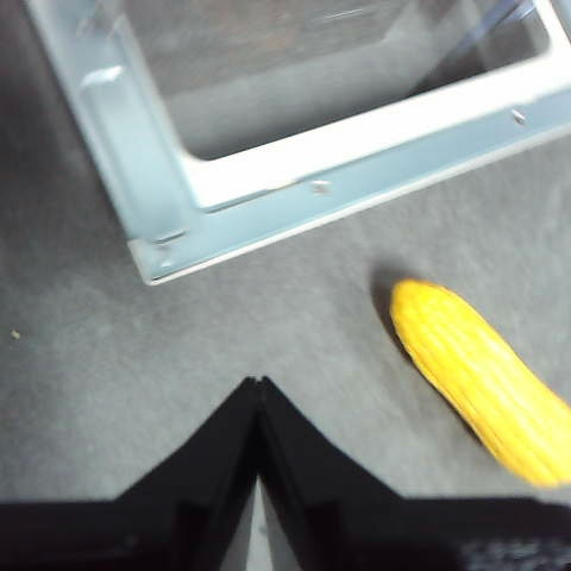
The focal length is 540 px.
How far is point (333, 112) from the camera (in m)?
0.29
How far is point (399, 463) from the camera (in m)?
0.28
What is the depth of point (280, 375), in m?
0.27
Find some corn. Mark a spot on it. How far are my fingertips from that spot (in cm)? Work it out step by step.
Where the fingertips would meet: at (260, 416), depth ≈ 12.3 cm
Corn: at (490, 382), depth ≈ 26.4 cm
Forward = object depth - fingertip depth = 26.4 - 12.3 = 14.1 cm
Right of the fingertips ≈ 11.3 cm
Down from the fingertips ≈ 1.7 cm
Straight-line distance = √(forward² + right² + down²) = √(14.1² + 11.3² + 1.7²) = 18.1 cm
